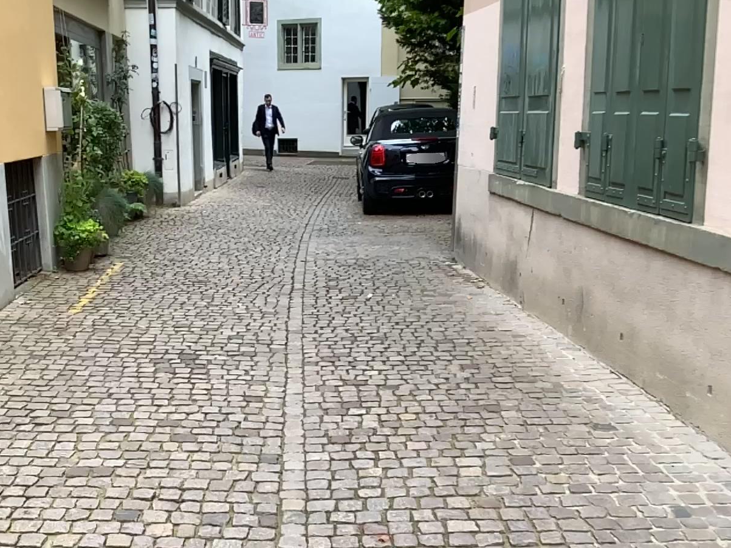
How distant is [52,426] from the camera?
4.25 m

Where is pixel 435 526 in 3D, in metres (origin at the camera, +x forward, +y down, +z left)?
(3.34, 0.87, -0.24)

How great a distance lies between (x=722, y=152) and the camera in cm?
414

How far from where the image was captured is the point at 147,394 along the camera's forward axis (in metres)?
4.79

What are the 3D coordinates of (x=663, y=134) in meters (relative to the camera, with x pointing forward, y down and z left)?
(4.70, -0.64, -1.37)

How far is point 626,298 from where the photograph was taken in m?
5.14

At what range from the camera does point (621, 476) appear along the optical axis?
3765 millimetres

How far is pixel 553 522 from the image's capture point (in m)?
3.36

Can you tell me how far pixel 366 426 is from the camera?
14.4ft

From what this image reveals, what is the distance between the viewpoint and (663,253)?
185 inches

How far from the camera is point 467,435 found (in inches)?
168
